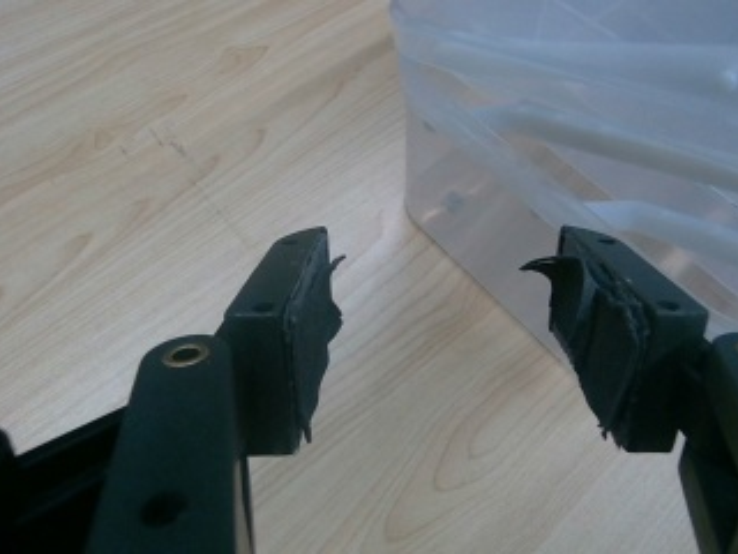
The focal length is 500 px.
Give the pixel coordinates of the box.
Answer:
[635,174]

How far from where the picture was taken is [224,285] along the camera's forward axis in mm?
272

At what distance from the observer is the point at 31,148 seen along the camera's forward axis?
1.044ft

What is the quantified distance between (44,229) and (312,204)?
14.8cm

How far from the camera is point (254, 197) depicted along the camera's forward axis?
29.7 cm

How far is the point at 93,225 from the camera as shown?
29.2 cm

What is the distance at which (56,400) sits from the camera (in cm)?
24.8

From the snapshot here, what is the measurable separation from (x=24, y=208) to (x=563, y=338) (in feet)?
1.019

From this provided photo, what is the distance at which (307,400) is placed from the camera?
87mm

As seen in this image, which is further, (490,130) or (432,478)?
(432,478)

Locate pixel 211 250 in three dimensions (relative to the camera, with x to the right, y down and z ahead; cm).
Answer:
(-8.6, -1.4, 28.2)

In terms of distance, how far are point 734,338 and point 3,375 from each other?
0.977ft

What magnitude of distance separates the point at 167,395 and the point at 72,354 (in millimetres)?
227

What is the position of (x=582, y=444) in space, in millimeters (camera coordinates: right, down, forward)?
(100, 79, 227)

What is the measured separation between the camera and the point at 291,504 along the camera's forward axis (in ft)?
0.731

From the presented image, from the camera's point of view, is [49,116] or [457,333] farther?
[49,116]

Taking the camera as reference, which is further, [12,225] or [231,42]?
[231,42]

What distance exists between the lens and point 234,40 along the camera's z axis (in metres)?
0.358
